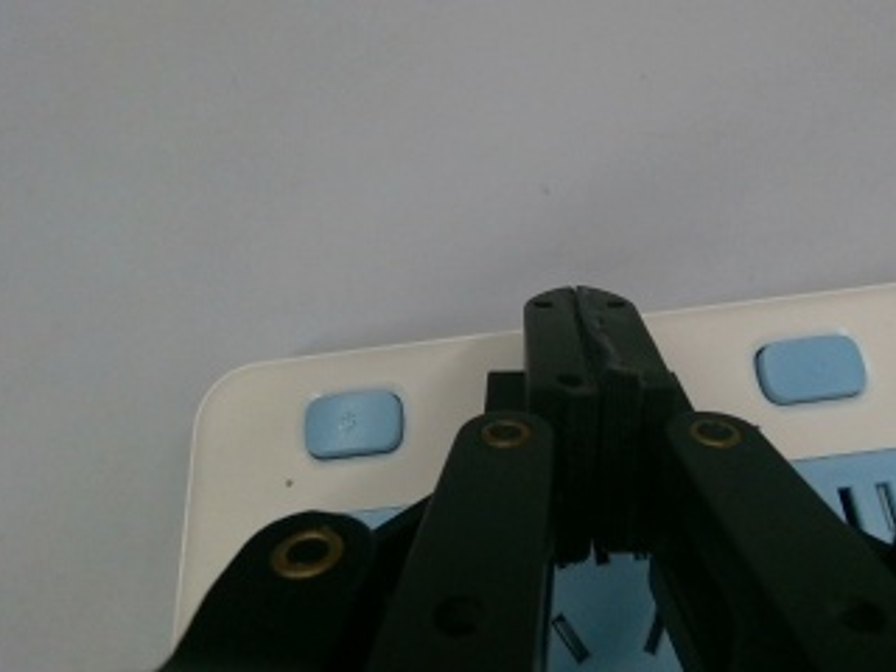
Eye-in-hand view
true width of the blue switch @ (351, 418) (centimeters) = 1.2
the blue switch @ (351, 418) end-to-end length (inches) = 0.7
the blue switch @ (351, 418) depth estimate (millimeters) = 112
